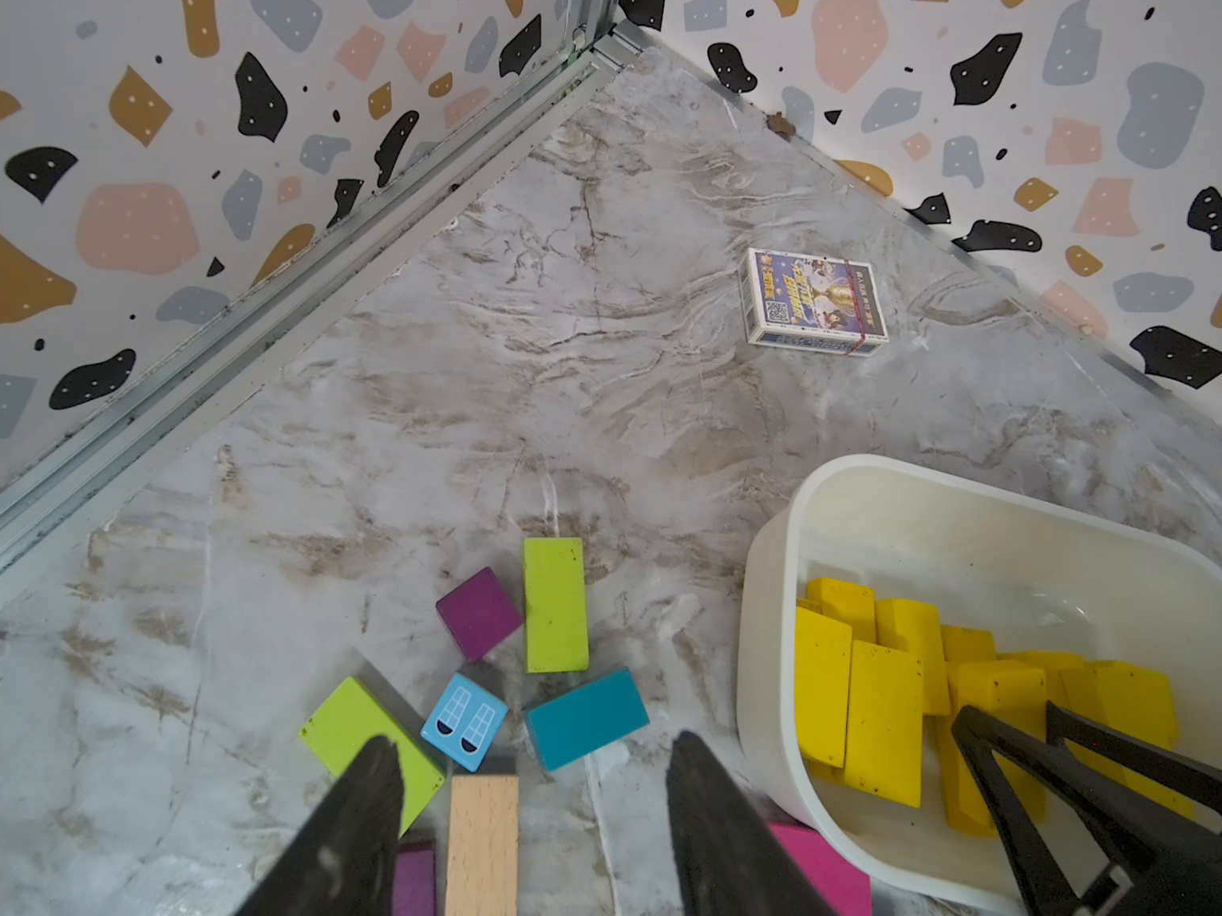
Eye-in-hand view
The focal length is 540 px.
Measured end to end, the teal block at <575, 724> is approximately 4.9 centimetres.
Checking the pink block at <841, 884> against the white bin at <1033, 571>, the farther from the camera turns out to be the white bin.
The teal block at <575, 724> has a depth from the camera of 23.0 centimetres.
